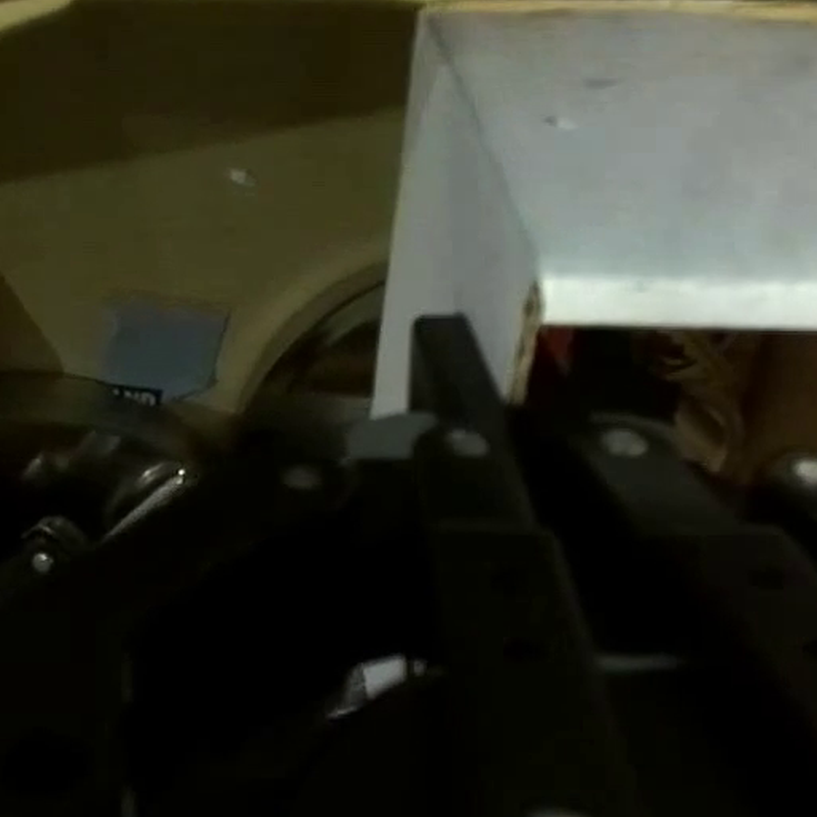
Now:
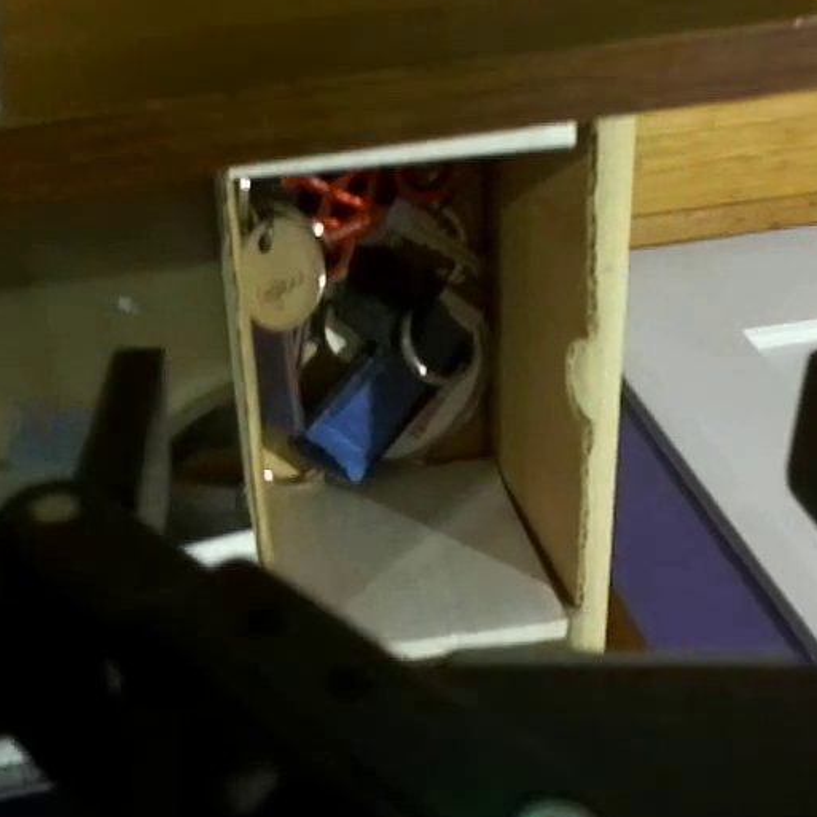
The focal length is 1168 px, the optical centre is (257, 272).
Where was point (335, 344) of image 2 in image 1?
hidden
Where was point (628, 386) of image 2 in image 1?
hidden
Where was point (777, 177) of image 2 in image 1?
out of view
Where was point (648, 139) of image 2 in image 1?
hidden
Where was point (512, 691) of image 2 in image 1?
on the gripper
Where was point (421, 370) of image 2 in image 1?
hidden
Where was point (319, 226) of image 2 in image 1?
hidden
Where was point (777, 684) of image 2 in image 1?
on the gripper
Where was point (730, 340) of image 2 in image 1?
out of view
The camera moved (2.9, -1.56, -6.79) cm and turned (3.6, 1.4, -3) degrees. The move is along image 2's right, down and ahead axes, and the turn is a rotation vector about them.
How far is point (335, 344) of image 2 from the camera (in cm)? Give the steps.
In image 1: hidden, so can't triangulate
Depth ≈ 34.9 cm
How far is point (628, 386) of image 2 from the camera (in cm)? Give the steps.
In image 1: hidden, so can't triangulate
Depth ≈ 124.1 cm
